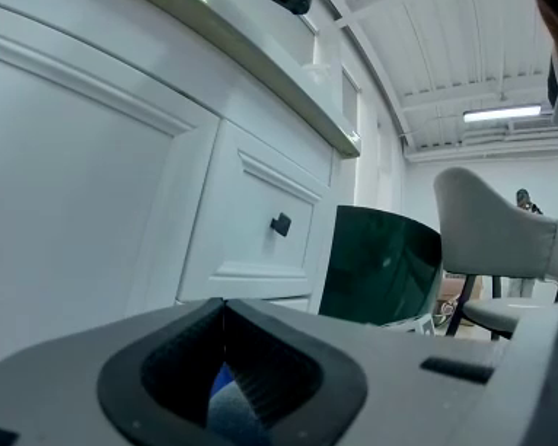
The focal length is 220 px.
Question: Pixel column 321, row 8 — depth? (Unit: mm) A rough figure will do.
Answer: roughly 1513 millimetres

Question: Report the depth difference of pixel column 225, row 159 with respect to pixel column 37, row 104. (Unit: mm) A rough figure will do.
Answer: roughly 158 millimetres

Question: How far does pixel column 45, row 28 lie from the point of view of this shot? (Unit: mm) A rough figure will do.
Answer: roughly 78 millimetres

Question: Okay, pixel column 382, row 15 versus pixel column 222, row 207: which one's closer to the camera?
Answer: pixel column 222, row 207

